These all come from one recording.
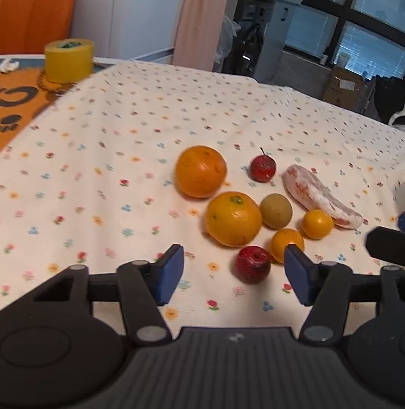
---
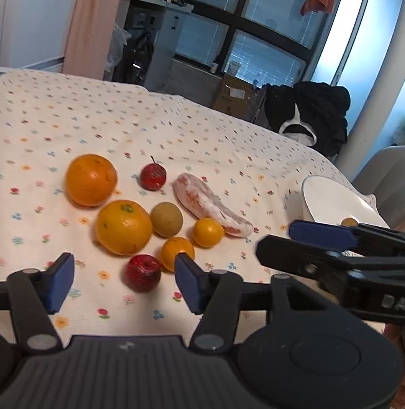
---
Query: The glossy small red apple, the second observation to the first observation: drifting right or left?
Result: right
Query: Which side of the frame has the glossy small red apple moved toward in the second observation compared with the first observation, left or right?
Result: left
